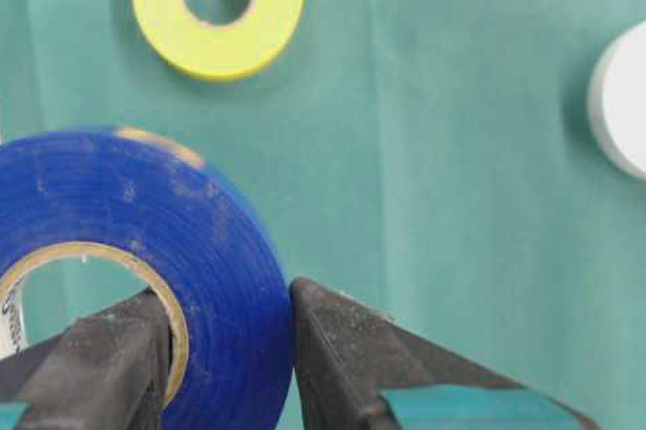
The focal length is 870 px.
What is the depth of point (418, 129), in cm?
40.4
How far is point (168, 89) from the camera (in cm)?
40.5
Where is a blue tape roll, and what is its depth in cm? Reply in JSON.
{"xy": [126, 189], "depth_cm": 14.4}
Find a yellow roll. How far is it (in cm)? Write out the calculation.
Pixel: (216, 52)
Edges: (137, 19), (298, 19)
Span in the image = 298 - 137 = 161 px
Actual span ≈ 7.1 cm
Depth = focal length × actual span / span in the image = 870 × 7.1 / 161 = 38.4 cm
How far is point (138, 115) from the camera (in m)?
0.406
